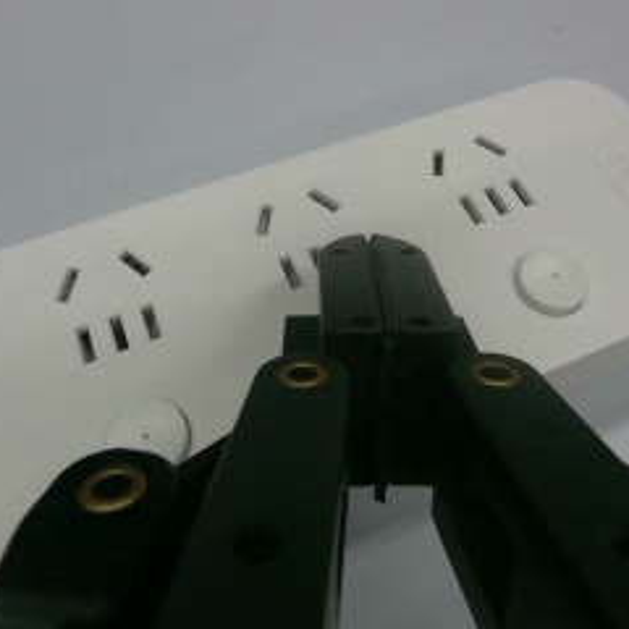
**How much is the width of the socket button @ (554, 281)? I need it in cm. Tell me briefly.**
roughly 1.5 cm

